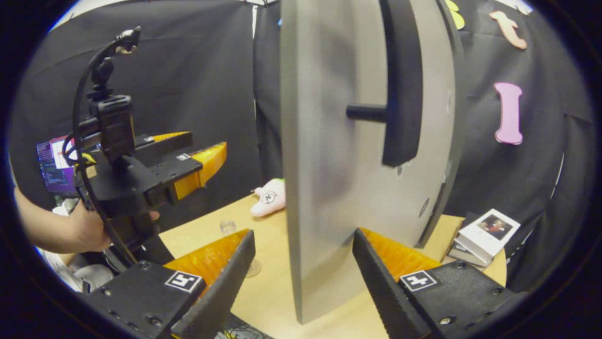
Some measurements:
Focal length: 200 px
### between pixel [236, 282] and pixel [279, 297] which is further from camera
pixel [279, 297]

### Which sits in front relative to the camera, pixel [209, 296] or pixel [375, 64]?
pixel [209, 296]

### I wonder if pixel [238, 146] is further away from the camera than pixel [173, 85]. True or false?
True.

### Range to pixel [226, 200] (cm)? Number only.
108.4

### Can you estimate how far pixel [238, 146] is from pixel [209, 296] (cm)? Number only.
109.1

### I want to know how far pixel [226, 200] is from pixel [279, 297]. Give it in cm. Number only.
81.1

### Measure the straight-line distance from pixel [236, 282] to pixel [375, 64]. Give it in cm. Number only.
17.4

